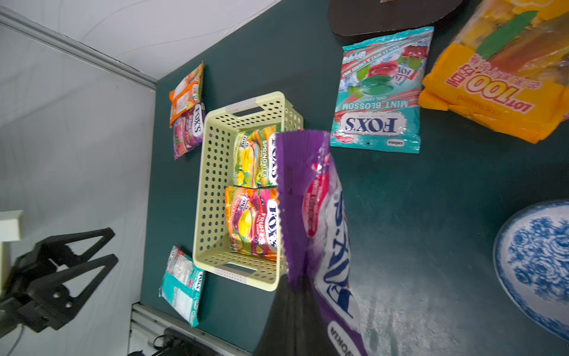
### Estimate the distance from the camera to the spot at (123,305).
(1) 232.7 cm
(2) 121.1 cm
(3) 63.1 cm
(3)

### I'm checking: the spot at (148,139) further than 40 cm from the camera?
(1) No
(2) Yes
(2)

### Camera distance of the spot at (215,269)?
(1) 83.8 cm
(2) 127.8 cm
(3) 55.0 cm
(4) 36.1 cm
(4)

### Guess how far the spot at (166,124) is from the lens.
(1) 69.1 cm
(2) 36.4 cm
(1)

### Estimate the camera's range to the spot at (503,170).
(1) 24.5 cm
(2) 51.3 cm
(1)

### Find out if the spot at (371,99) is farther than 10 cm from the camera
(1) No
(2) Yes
(2)

